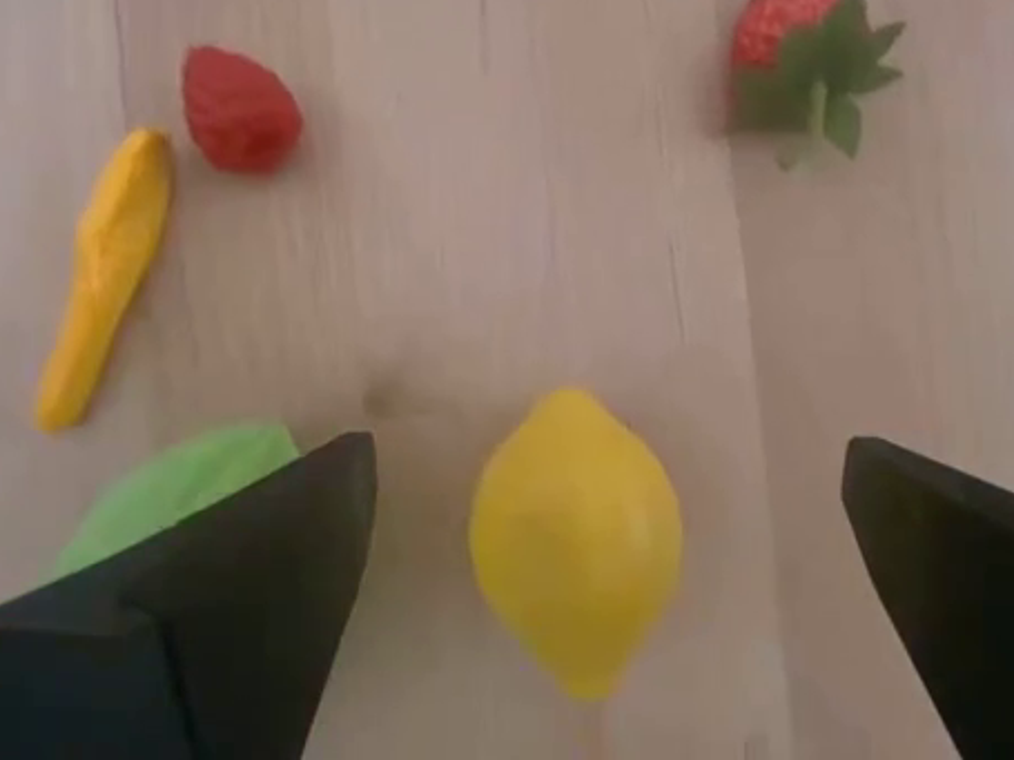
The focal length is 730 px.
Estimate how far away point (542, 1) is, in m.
0.18
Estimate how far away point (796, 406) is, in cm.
17.7
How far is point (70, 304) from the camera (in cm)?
15.7
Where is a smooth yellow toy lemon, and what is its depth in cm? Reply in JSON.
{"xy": [578, 529], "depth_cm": 13.1}
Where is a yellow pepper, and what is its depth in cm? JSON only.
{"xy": [121, 223], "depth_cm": 15.1}
